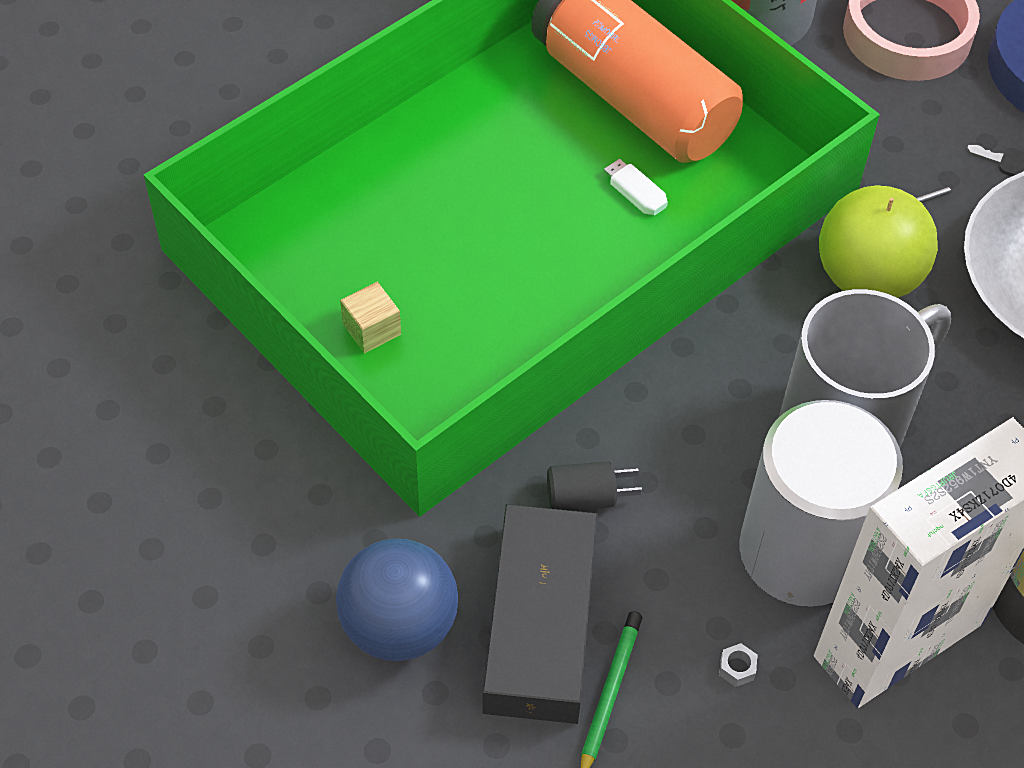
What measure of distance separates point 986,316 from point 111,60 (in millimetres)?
618

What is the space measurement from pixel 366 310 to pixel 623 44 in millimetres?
255

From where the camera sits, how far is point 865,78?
1.23m

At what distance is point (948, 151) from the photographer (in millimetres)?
1198

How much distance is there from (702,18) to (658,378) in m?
0.27

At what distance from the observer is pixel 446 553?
1.02 m

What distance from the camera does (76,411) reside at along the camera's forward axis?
3.514ft

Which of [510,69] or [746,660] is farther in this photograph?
[510,69]

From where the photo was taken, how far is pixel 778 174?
1180mm

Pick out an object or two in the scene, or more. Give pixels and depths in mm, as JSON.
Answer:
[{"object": "can", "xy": [815, 498], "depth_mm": 920}, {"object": "mug", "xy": [867, 355], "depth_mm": 1065}]

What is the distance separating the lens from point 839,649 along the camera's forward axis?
0.96 metres

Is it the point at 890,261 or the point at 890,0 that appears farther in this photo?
the point at 890,0

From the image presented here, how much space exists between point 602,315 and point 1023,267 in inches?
11.89

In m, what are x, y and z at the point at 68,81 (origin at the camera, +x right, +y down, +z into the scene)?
(-0.306, -0.209, 1.219)

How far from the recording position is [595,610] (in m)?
1.00

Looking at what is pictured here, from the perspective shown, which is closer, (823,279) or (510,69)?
(823,279)

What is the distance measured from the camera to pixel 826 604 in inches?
39.51

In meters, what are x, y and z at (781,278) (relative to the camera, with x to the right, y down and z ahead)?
(0.173, -0.068, 1.136)
